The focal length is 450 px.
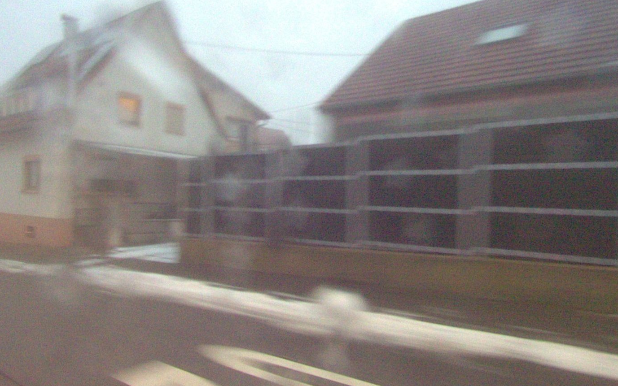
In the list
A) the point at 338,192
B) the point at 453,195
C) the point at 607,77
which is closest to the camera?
the point at 453,195

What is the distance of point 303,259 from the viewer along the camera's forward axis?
8.24m

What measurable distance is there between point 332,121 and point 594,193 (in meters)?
9.20

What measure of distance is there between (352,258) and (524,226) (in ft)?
8.63

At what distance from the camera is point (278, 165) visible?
8.79 m

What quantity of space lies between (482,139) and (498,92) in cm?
567

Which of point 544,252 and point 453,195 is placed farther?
point 453,195

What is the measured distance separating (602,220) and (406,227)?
2.49 m

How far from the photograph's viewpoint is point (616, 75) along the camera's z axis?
33.2 feet

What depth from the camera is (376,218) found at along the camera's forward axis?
7.52 metres

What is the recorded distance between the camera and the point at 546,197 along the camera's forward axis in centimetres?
614

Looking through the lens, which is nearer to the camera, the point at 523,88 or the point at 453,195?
the point at 453,195

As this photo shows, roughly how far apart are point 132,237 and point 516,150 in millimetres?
11306

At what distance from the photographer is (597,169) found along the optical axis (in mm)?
5838

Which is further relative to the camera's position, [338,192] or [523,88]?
[523,88]

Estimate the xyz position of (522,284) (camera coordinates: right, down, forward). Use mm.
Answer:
(2771, 1173, 6153)

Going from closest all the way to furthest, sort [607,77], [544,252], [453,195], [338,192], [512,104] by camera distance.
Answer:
1. [544,252]
2. [453,195]
3. [338,192]
4. [607,77]
5. [512,104]

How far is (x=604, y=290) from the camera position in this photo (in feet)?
18.5

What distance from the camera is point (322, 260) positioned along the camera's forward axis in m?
7.99

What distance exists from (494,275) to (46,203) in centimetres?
1528

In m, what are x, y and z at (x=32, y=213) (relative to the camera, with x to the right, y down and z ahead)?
(-10.60, 0.74, 16.17)

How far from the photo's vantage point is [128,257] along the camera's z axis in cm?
1160

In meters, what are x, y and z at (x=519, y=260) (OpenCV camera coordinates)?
(2.78, 0.88, 6.27)
